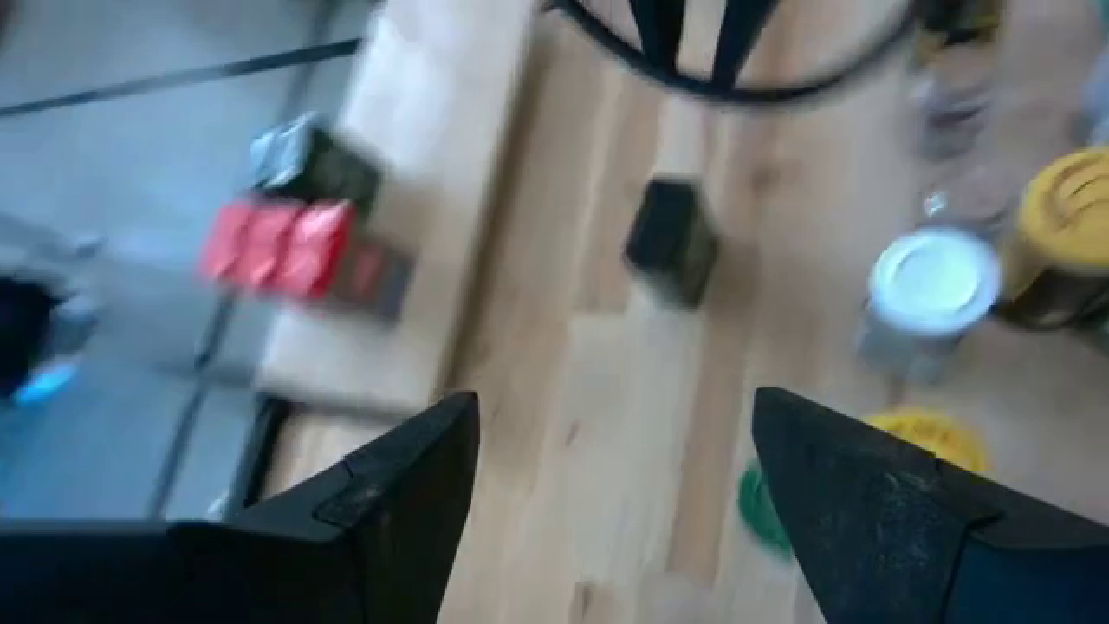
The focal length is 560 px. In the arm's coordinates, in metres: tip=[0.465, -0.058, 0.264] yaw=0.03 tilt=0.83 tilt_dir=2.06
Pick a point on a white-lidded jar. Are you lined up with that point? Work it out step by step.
White-lidded jar: pixel (938, 269)
Spot straight below the gripper: (773, 496)
Error right in the image ~ 0.088 m
Error up in the image ~ 0.080 m
Image right, in the arm's axes = (cos(yaw), sin(yaw)) = (cos(0.03), sin(0.03)) = (1.000, 0.030)
Image up, in the arm's axes = (-sin(yaw), cos(yaw)) = (-0.030, 1.000)
Move = error right * image right + error up * image up = 0.088 * (1.000, 0.030) + 0.080 * (-0.030, 1.000) = (0.086, 0.083) m
Goal = tip + move = (0.465, -0.058) + (0.086, 0.083) = (0.551, 0.025) m
Distance to move = sqrt(0.086**2 + 0.083**2) = 0.120 m
Lined up (within 0.02 m)? 0.120 >= 0.02, so no
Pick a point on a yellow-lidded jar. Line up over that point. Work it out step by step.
Yellow-lidded jar: pixel (1057, 243)
Spot straight below the gripper: (773, 496)
Error right in the image ~ 0.131 m
Error up in the image ~ 0.085 m
Image right, in the arm's axes = (cos(yaw), sin(yaw)) = (cos(0.03), sin(0.03)) = (1.000, 0.030)
Image up, in the arm's axes = (-sin(yaw), cos(yaw)) = (-0.030, 1.000)
Move = error right * image right + error up * image up = 0.131 * (1.000, 0.030) + 0.085 * (-0.030, 1.000) = (0.128, 0.089) m
Goal = tip + move = (0.465, -0.058) + (0.128, 0.089) = (0.593, 0.031) m
Distance to move = sqrt(0.128**2 + 0.089**2) = 0.156 m
Lined up already (within 0.02 m)? 0.156 >= 0.02, so no
